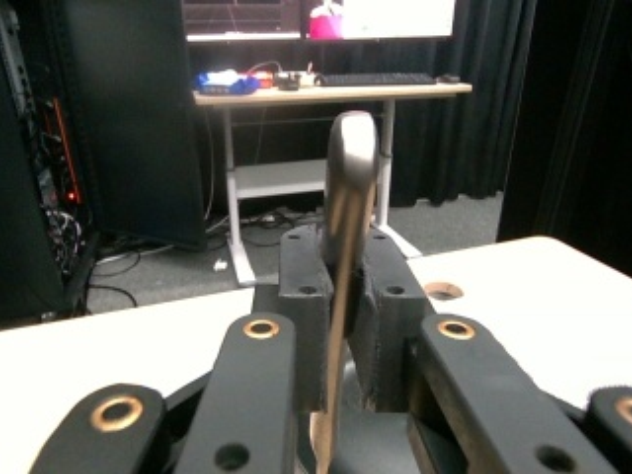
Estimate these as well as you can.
Question: Of the two, the spot at column 301, row 196 and the metal utensil at pixel column 348, row 208, which one is farther back? Answer in JSON.
Answer: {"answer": "spot at column 301, row 196"}

Question: Does the spot at column 289, row 366 lie farther from the camera than the spot at column 79, row 257? Answer in JSON.
Answer: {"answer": false}

Question: Tell me how far into the scene the spot at column 364, row 83 sits, measured from the camera. Answer in feet. A rough figure will do. Answer in JSON.
Answer: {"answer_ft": 5}

Question: distance from camera to the spot at column 283, row 32? Answer in feet. A rough figure will do. Answer in JSON.
Answer: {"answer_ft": 5}

Question: Judging from the image, how far is the spot at column 283, row 32 from the metal utensil at pixel column 348, row 208? Answer in feet. A rough figure will do. Answer in JSON.
Answer: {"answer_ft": 6}

